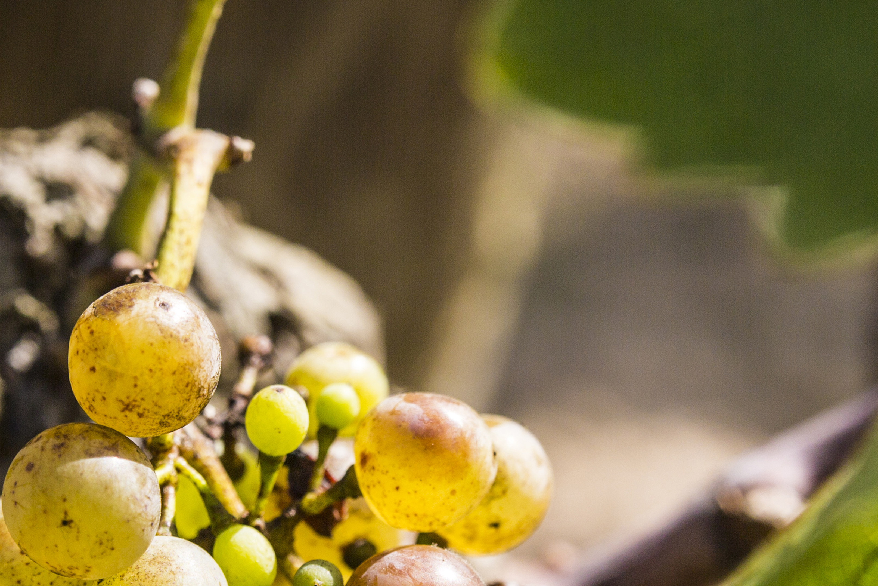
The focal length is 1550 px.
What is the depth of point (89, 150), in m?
0.206
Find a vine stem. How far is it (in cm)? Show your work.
Location: (192, 196)
Endpoints: (166, 285), (212, 131)
Apparent size = sqrt((212 - 166)**2 + (285 - 131)**2) = 161 px
Real size ~ 1.6 cm
Depth = focal length * real size / apparent size = 1550 * 1.6 / 161 = 15.4 cm
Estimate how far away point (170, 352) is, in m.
0.133
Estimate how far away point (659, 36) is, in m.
0.096
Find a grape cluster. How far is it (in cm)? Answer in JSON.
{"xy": [278, 571], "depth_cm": 14.7}
